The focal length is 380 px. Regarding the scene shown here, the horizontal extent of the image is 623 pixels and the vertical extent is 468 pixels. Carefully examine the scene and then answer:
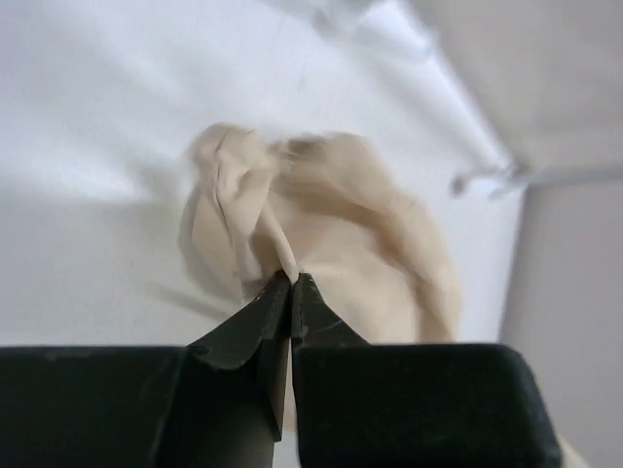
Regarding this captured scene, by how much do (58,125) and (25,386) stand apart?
0.938ft

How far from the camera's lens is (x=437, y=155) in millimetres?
611

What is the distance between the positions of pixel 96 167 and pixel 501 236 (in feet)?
2.540

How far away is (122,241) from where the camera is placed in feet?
0.944

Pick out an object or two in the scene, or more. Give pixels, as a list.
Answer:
- cloth (320,224)

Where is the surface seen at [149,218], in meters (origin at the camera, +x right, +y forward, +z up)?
(-0.131, 0.301, 0.016)

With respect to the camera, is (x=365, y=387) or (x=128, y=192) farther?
(x=128, y=192)

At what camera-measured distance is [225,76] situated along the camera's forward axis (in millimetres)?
342

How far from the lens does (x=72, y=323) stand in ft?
0.878

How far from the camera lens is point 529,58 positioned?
56.2 cm

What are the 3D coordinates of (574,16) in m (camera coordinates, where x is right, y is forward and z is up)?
(0.333, 0.482, 0.285)

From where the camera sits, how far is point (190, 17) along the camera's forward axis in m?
0.317

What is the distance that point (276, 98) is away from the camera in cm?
38.4

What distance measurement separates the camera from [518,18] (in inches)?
19.95

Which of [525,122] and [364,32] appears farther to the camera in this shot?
[525,122]

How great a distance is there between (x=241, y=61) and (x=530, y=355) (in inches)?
31.86

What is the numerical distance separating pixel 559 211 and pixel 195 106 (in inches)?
34.43

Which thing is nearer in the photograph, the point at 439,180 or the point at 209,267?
the point at 209,267
